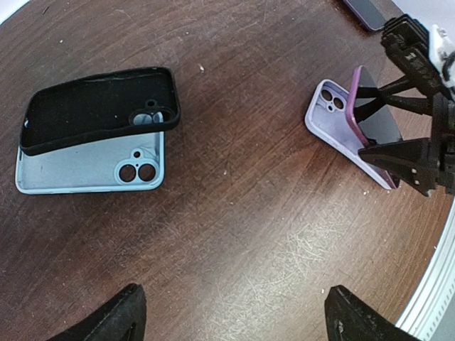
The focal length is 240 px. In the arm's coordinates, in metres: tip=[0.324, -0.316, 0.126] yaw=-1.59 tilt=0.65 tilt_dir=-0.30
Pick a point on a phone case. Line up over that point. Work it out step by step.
Phone case: pixel (324, 120)
Spot straight below the gripper: (209, 261)
Error right in the image: about 0.122 m
Error up in the image: about 0.145 m
Image right, in the arm's axes = (cos(yaw), sin(yaw)) = (cos(-1.59), sin(-1.59)) = (-0.019, -1.000)
Image up, in the arm's axes = (-sin(yaw), cos(yaw)) = (1.000, -0.019)
Move = error right * image right + error up * image up = 0.122 * (-0.019, -1.000) + 0.145 * (1.000, -0.019) = (0.143, -0.125) m
Target = tip + move = (0.324, -0.316) + (0.143, -0.125) = (0.467, -0.441) m
Length of the move = sqrt(0.143^2 + (-0.125)^2) = 0.190 m
Lined up before moving (within 0.02 m)? 0.190 >= 0.02, so no
